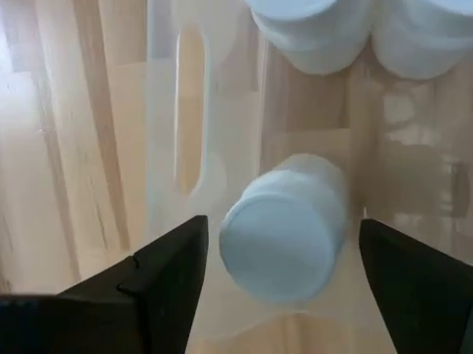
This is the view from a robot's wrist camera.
Depth aside, aligning with the pill bottle near x=282, y=233 needs a move of 0.4 centimeters left and 0.9 centimeters up.
